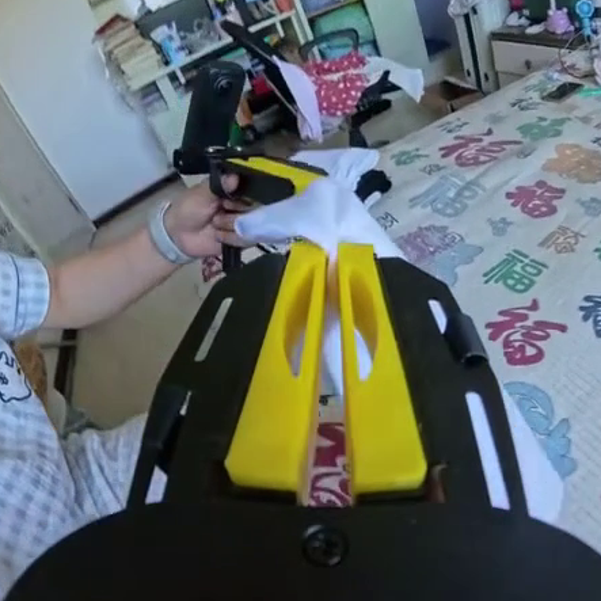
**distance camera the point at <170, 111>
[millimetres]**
2288 millimetres

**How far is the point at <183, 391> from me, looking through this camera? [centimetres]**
7.7 centimetres

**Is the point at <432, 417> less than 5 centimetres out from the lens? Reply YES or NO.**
NO

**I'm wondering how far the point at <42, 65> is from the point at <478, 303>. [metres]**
3.364 metres

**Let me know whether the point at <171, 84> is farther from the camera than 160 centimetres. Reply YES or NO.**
YES

